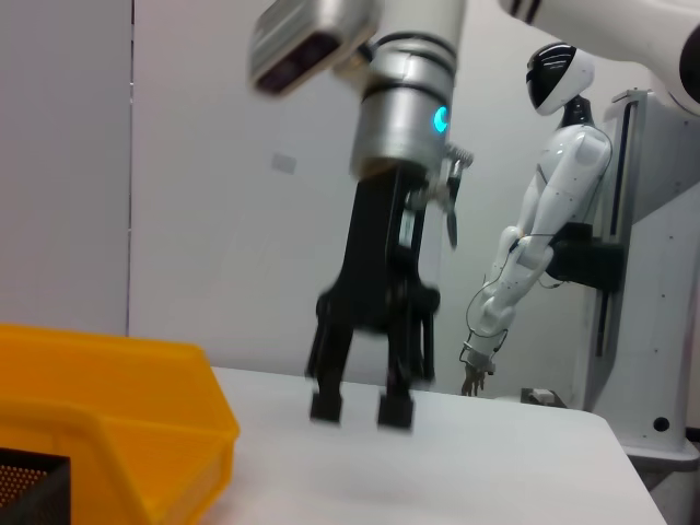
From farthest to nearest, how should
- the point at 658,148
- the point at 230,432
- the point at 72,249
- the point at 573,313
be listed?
the point at 573,313 > the point at 658,148 > the point at 72,249 > the point at 230,432

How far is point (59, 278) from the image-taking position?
0.733 meters

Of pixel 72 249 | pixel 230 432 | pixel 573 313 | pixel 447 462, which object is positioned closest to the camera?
pixel 230 432

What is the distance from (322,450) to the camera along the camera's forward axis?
0.611 metres

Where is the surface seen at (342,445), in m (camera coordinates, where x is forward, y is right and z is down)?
(0.621, 0.000, 0.168)

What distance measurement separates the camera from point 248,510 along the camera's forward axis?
49.7 centimetres

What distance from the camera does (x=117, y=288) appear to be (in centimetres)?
86.1

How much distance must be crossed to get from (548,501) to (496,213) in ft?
6.924

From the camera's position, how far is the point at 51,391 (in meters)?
0.504

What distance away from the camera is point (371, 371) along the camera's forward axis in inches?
33.11

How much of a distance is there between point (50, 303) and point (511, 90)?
6.985 feet

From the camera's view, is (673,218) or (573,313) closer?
(673,218)

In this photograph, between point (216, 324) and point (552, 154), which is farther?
point (552, 154)

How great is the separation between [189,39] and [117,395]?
0.495 m

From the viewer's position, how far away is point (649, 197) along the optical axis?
187.0 centimetres

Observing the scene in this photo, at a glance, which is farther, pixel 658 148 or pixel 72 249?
pixel 658 148

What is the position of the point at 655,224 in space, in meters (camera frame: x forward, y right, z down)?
(1.870, 0.869, -0.114)

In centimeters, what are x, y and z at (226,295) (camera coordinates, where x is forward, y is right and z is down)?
(86.0, -15.0, 3.9)

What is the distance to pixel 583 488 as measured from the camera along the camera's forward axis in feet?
1.845

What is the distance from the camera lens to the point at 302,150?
0.817 meters

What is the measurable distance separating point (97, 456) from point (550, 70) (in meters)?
1.861

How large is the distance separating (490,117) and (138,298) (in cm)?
193.6

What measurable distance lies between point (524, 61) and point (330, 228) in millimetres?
1926
